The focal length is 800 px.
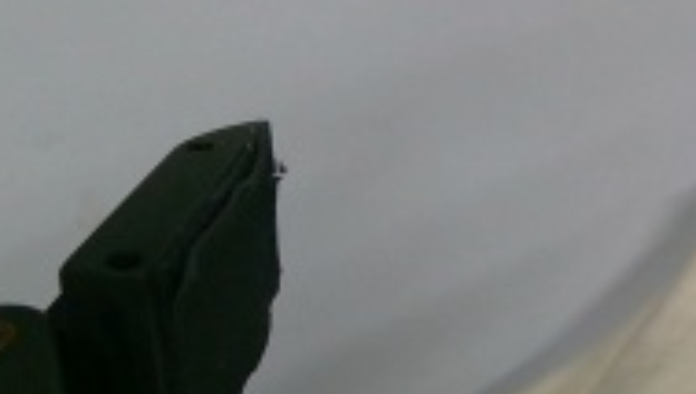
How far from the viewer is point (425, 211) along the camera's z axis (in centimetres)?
18.0

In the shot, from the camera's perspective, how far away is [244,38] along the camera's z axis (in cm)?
19.7

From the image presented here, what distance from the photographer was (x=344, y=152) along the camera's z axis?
0.185 metres

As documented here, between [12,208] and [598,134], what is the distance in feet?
0.435

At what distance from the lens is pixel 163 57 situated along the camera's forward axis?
0.632 ft

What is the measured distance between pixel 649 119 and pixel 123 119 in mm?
128

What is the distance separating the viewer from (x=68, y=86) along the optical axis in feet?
0.612

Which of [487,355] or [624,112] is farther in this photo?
[624,112]

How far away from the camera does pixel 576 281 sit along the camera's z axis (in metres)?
0.176

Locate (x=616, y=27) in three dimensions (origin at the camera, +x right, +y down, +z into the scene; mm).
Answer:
(74, -47, 212)

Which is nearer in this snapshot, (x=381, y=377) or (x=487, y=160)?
(x=381, y=377)

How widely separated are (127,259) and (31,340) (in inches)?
0.41

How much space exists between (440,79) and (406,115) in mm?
14

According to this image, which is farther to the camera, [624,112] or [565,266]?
[624,112]

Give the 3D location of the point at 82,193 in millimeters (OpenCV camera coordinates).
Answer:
(-54, -1, 176)

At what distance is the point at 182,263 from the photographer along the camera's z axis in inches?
2.97

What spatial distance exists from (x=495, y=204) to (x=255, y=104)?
0.060 meters

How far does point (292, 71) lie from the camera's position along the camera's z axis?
0.636 feet

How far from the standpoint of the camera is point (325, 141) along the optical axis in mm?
186

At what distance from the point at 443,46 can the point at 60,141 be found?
0.092 metres

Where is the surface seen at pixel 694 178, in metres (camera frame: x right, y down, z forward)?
(0.087, -0.005, 0.191)
